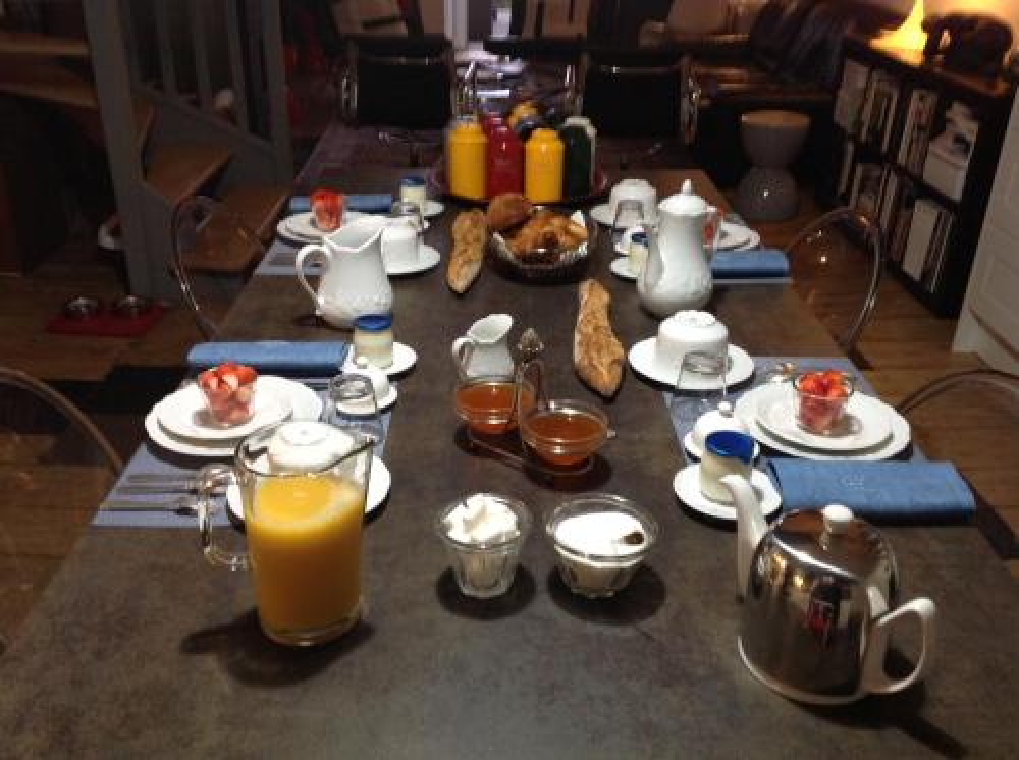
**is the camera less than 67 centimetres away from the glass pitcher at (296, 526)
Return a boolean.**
false

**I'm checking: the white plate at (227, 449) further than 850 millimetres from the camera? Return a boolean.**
true

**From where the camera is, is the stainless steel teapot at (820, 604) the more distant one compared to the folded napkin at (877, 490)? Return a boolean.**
false

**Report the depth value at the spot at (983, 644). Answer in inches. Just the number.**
58.3

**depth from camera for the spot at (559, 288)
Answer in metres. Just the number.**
2.349

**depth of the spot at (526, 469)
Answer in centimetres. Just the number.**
174.8

